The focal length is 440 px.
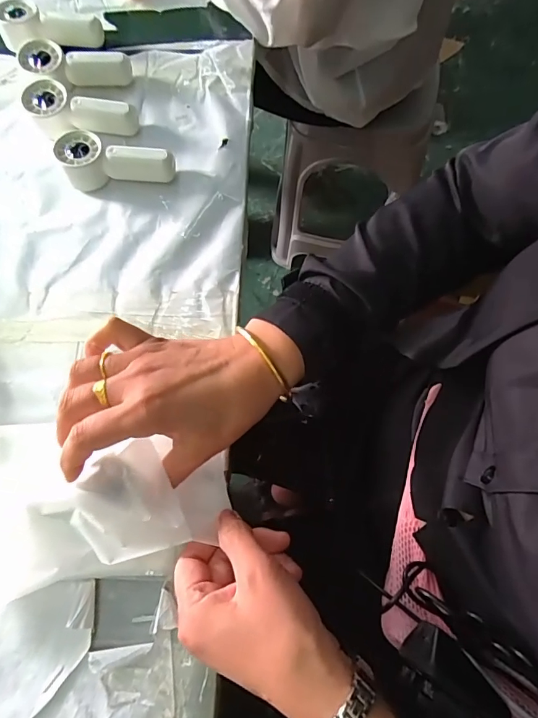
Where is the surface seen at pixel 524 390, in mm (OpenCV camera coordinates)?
(126, 16, 216)

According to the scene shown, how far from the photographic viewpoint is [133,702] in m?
0.30

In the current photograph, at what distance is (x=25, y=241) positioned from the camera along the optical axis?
1.372 ft

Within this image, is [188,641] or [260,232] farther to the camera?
[260,232]

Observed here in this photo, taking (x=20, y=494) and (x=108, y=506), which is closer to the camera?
(x=108, y=506)

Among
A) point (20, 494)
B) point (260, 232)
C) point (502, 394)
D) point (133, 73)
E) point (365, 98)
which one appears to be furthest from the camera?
point (260, 232)

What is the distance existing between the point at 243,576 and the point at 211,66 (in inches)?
20.31

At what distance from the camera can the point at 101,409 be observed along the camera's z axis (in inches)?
11.08

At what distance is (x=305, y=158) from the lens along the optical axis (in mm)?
883

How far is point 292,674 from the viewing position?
0.23 m

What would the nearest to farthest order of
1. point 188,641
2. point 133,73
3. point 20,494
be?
point 188,641
point 20,494
point 133,73

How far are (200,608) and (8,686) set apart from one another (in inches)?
6.44

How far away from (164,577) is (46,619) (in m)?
0.09

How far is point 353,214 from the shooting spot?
4.153 feet

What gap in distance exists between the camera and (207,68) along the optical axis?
491 millimetres

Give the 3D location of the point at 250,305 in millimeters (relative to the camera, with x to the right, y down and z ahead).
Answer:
(-51, -145, 1187)

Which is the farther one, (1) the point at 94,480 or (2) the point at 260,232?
(2) the point at 260,232

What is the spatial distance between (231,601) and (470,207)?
30.6 cm

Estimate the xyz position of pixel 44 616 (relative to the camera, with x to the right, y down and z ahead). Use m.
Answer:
(-0.160, 0.184, 0.313)

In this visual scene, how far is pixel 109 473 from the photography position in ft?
1.01

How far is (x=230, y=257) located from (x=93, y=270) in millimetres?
129

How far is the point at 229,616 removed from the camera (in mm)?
251

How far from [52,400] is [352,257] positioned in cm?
26.7
